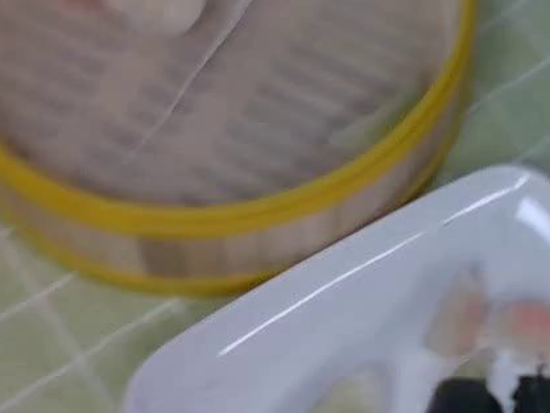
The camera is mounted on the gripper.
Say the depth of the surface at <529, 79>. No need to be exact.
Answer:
About 25 inches
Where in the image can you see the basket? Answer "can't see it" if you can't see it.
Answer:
<216, 214>
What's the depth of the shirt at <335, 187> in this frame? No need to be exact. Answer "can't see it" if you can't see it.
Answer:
can't see it
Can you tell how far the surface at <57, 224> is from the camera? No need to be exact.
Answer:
About 22 inches
